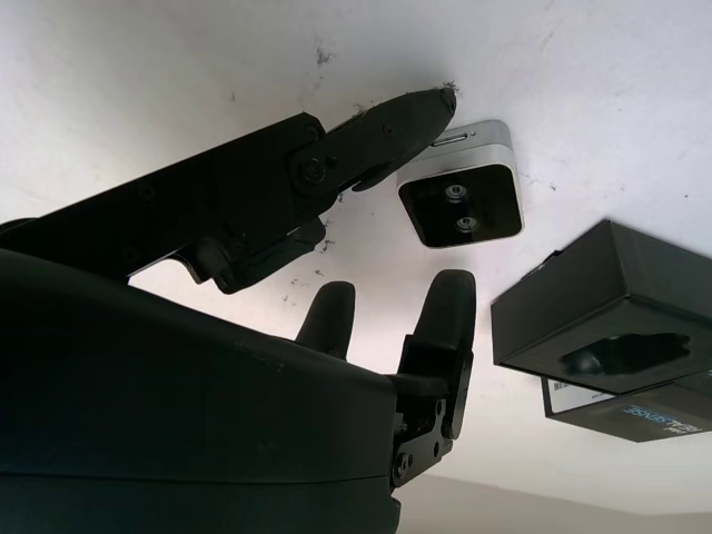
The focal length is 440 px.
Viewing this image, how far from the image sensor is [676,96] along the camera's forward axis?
0.139 metres

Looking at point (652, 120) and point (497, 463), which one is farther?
point (497, 463)

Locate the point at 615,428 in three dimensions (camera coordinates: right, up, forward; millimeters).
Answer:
(176, -113, 304)

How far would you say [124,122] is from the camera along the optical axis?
0.175 meters

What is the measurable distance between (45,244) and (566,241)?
198 millimetres

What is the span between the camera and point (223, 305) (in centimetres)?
30.2

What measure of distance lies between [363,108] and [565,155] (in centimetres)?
7.7

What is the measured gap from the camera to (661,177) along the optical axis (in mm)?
166

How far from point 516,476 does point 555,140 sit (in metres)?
0.727

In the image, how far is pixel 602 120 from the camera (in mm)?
149

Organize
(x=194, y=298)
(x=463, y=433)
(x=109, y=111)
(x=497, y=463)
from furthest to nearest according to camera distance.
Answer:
(x=497, y=463) > (x=463, y=433) > (x=194, y=298) > (x=109, y=111)

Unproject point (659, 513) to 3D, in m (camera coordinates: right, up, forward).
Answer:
(0.635, -0.530, 0.936)

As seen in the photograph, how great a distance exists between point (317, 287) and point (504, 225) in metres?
0.133

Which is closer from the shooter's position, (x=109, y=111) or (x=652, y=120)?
(x=652, y=120)

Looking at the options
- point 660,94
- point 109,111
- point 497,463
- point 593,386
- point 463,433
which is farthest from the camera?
point 497,463

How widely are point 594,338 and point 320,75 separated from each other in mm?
160

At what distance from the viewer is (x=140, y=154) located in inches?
7.43

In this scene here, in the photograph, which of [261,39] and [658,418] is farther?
[658,418]

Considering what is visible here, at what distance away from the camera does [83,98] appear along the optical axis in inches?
6.58

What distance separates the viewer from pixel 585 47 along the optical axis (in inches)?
5.09

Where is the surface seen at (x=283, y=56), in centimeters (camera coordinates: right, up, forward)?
(-2.7, 7.0, 14.4)

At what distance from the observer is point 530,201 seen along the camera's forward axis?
18.5cm

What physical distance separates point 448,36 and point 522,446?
0.545 m
